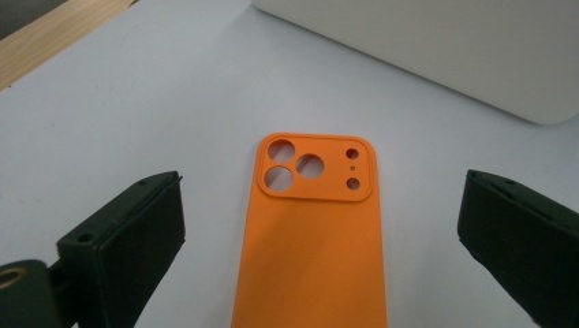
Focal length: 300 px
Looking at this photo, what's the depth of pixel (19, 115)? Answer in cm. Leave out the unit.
22.1
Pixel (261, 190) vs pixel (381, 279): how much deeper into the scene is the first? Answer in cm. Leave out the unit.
2.4
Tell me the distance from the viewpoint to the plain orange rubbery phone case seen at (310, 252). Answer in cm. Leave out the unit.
15.8
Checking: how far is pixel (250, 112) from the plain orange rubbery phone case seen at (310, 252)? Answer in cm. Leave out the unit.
10.9
